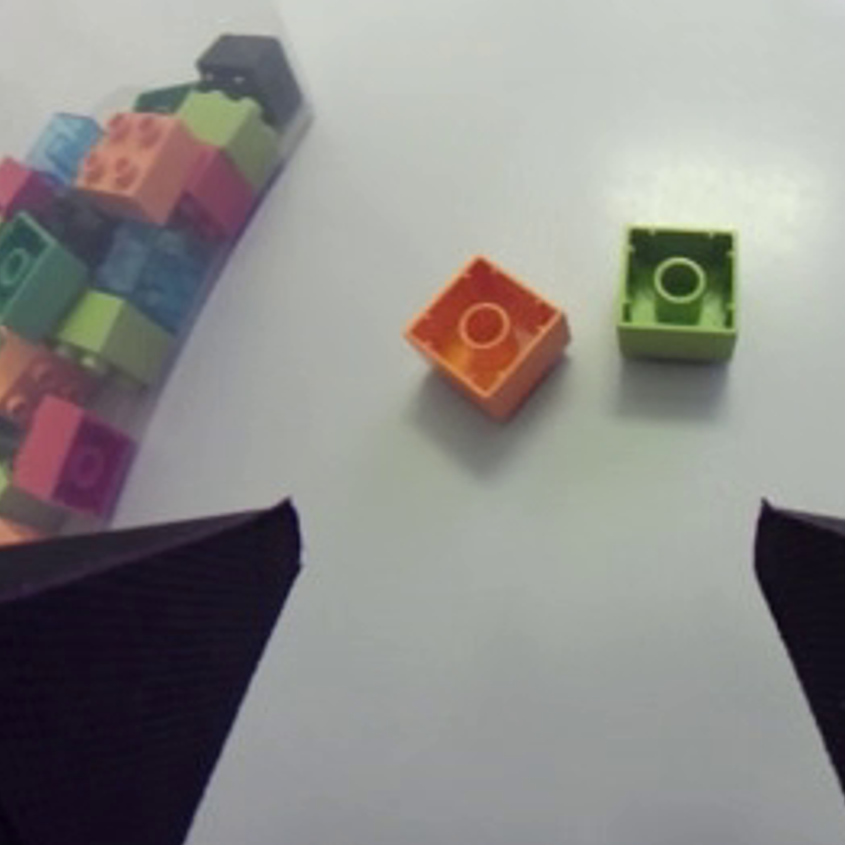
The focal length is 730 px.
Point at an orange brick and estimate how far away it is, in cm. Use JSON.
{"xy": [485, 333], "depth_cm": 20.3}
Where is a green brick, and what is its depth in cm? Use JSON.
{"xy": [682, 295], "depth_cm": 20.4}
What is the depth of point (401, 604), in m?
0.189
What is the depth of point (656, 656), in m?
0.172
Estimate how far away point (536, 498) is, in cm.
19.5
